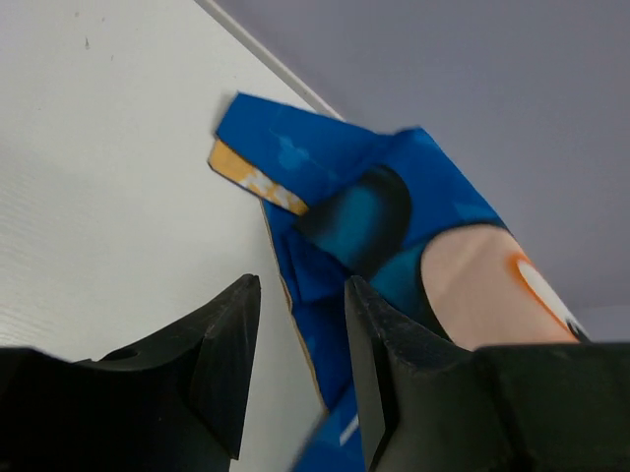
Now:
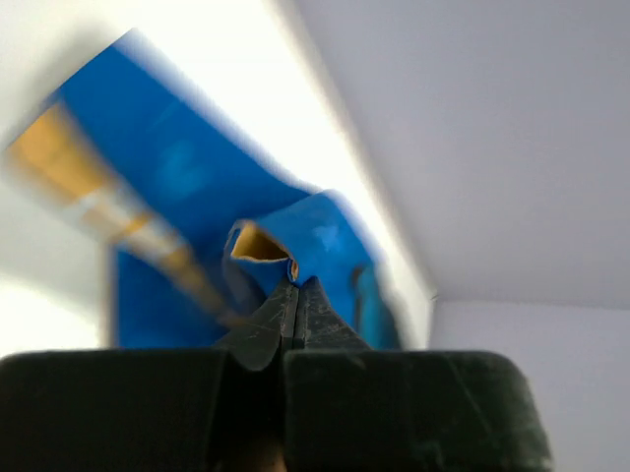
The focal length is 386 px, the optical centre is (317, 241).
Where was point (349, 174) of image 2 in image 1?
hidden
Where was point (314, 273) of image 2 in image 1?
moved
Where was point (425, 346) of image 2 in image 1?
hidden
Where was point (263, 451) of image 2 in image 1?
on the gripper
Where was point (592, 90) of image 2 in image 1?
[581, 104]
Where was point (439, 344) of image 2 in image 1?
hidden
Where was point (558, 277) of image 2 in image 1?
out of view
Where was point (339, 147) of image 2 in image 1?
hidden
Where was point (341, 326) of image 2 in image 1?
on the gripper
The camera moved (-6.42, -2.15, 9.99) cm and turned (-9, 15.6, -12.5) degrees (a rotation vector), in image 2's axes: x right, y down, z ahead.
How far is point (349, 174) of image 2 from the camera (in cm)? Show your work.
In image 1: hidden, so can't triangulate
Depth by eye ≈ 46.2 cm
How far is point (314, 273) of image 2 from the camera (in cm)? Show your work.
In image 1: it moved, so can't triangulate
Depth by eye ≈ 14.8 cm
